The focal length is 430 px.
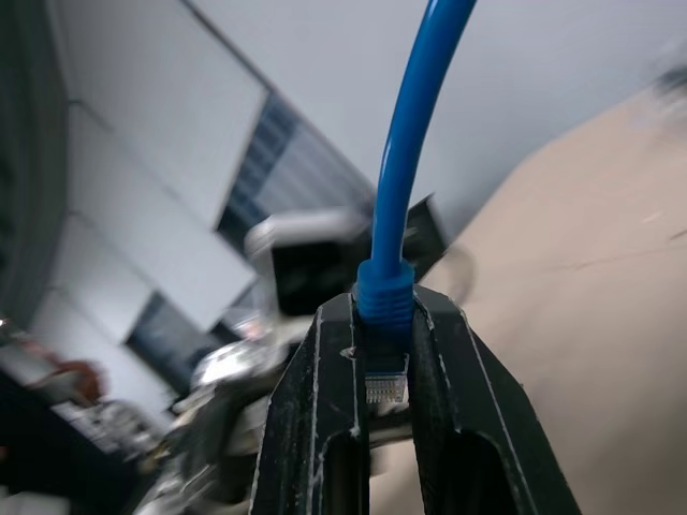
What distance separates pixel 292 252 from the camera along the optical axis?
19.7cm

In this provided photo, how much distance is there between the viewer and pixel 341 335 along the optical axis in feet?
0.242

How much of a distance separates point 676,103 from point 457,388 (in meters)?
0.432

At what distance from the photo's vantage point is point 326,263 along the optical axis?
0.658 ft

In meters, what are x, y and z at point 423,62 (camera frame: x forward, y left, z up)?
(0.064, -0.013, 0.030)

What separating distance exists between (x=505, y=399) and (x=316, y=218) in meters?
0.146

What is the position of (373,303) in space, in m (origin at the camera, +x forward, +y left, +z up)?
(0.078, -0.006, -0.008)

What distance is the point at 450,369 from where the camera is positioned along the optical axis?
0.065 meters

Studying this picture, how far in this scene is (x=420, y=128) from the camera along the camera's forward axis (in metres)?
0.067

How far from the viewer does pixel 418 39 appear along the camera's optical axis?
0.064m

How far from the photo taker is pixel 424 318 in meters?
0.079

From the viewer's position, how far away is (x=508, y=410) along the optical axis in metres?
0.061

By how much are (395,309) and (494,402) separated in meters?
0.024

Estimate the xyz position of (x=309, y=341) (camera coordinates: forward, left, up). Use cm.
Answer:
(7.6, 0.5, -1.5)

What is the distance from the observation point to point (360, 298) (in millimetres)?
80
